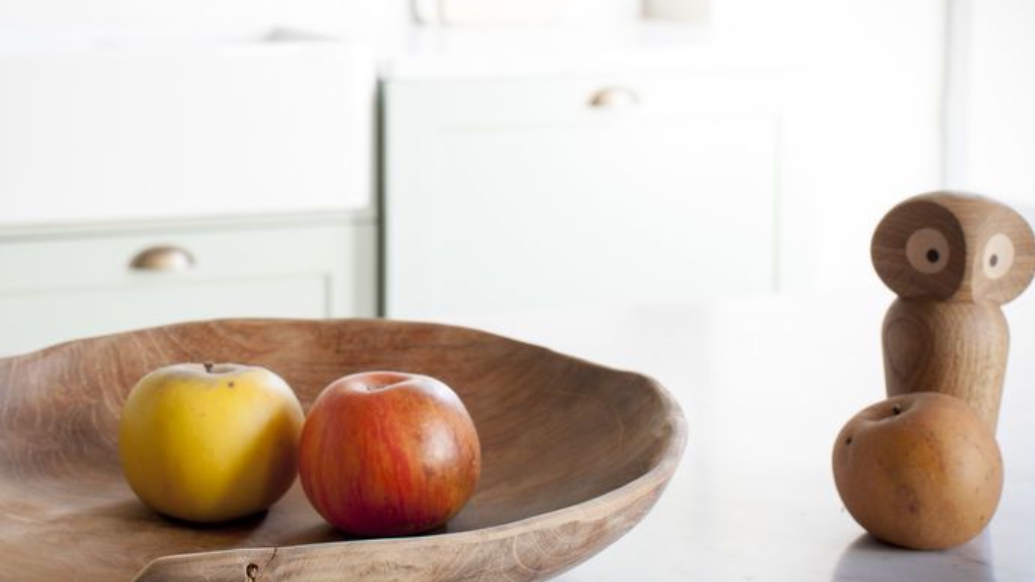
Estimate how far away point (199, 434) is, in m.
0.825
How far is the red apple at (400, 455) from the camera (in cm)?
78.8
